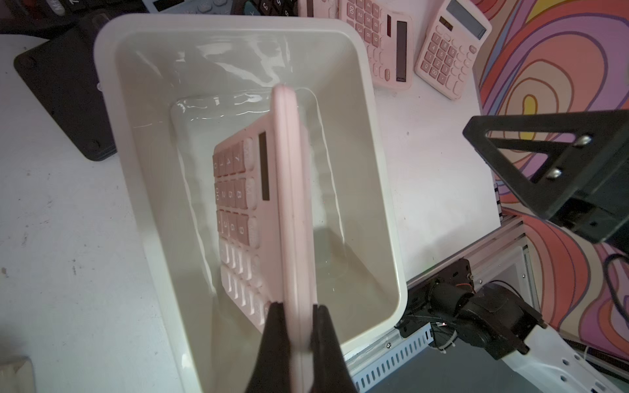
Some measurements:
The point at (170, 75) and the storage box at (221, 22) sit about 7.0 cm from each other.
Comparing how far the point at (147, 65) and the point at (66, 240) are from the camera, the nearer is the point at (147, 65).
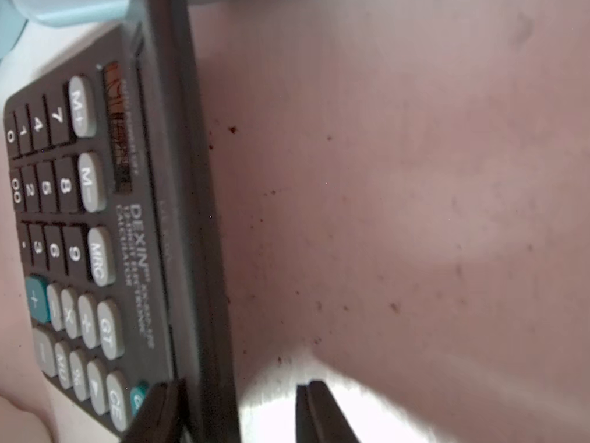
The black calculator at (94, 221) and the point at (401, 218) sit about 8.1 cm from each other.
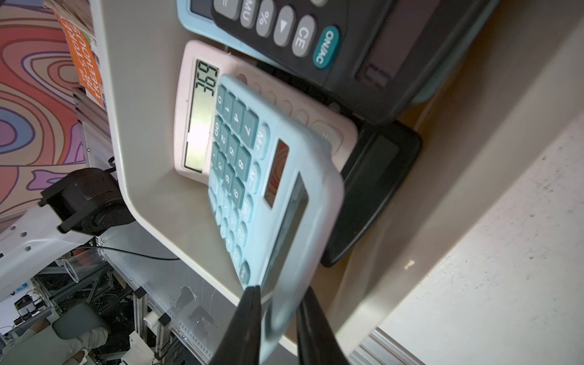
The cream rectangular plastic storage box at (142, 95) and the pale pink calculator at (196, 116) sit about 4.0 cm from each other.
